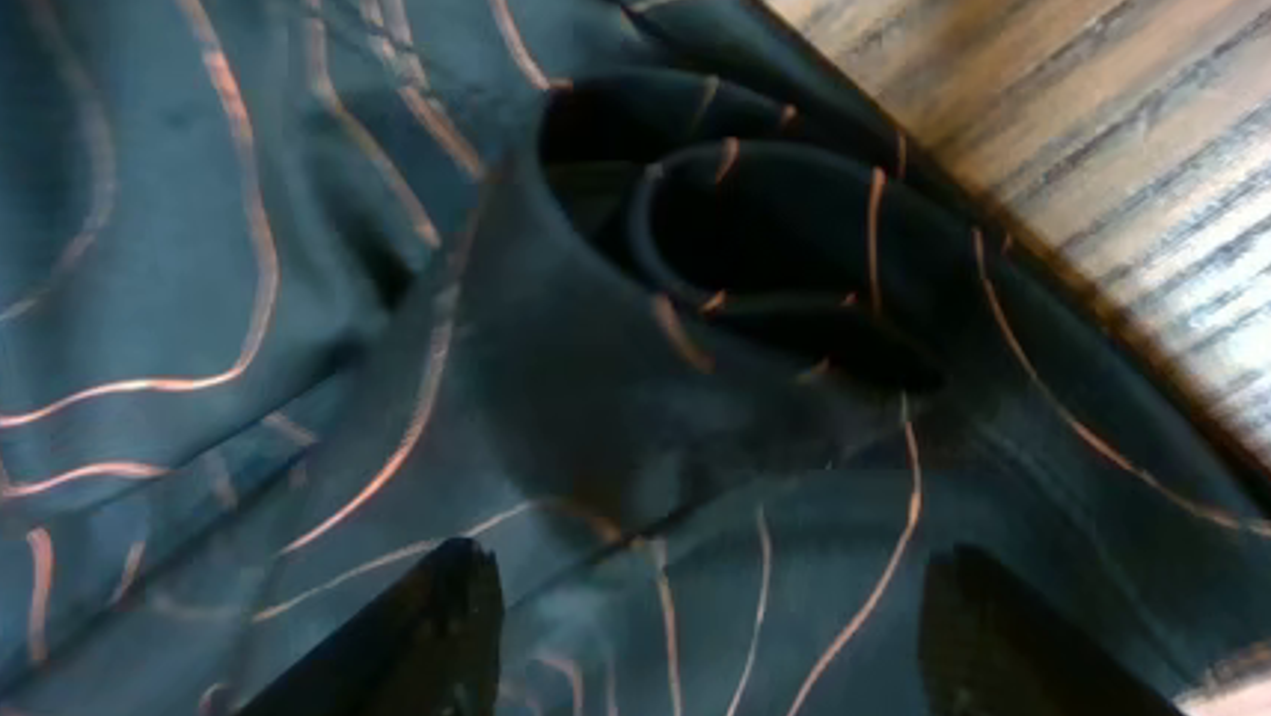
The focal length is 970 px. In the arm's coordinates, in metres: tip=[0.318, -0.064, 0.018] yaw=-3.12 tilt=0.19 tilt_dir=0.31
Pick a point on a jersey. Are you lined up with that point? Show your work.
Jersey: at (746, 259)
Going straight down, the gripper lands at: (741, 445)
Gap right in the picture ≈ -0.001 m
Gap up in the picture ≈ 0.023 m
Picture right, in the arm's axes = (cos(yaw), sin(yaw)) = (cos(-3.12), sin(-3.12)) = (-1.000, -0.022)
Picture up, in the arm's axes = (-sin(yaw), cos(yaw)) = (0.022, -1.000)
Move = gap right · picture right + gap up · picture up = -0.001 · (-1.000, -0.022) + 0.023 · (0.022, -1.000) = (0.002, -0.023) m
New position = tip + move = (0.318, -0.064) + (0.002, -0.023) = (0.320, -0.087) m
Distance to move = √(0.002² + (-0.023)²) = 0.023 m
Lined up (within 0.02 m)? 0.023 ≥ 0.02, so no
